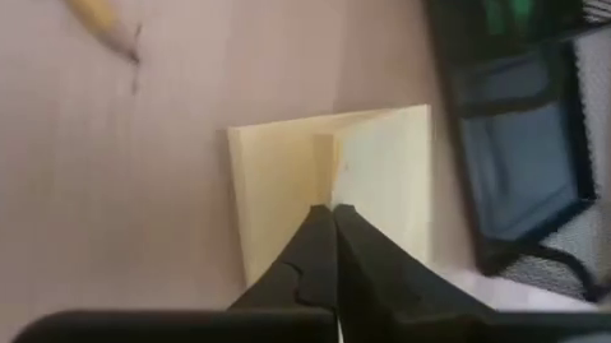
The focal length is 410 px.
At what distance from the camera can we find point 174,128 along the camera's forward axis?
0.129 m

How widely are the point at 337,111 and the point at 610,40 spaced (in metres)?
0.212

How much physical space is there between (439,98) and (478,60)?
0.026 m

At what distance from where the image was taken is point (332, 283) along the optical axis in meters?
0.067

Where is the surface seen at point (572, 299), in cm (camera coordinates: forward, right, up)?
(24.9, 15.7, -7.5)

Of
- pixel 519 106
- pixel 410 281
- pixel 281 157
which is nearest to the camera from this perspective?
pixel 410 281

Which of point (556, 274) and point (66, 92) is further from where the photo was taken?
point (556, 274)

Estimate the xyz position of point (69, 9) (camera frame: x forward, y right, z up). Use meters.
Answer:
(0.113, -0.066, 0.046)

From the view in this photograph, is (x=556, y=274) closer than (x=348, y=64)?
No

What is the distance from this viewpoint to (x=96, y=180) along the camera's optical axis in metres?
0.119

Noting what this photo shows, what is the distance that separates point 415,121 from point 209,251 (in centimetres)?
9.7

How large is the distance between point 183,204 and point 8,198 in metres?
0.047

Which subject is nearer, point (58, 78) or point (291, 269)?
point (291, 269)

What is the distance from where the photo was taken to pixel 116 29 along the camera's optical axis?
12.0 cm

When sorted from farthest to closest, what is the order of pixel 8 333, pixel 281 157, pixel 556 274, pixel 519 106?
pixel 556 274, pixel 519 106, pixel 281 157, pixel 8 333

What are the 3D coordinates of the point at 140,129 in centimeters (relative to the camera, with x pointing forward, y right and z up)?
(12.4, -5.0, 1.3)

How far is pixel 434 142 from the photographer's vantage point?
18.8cm

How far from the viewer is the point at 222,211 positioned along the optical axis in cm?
13.9

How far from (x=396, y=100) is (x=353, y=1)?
43 mm

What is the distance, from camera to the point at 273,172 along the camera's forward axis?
144 mm

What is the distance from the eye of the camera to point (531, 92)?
21.6 centimetres

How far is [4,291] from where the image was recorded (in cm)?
10.8

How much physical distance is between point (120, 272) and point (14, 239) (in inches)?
1.16
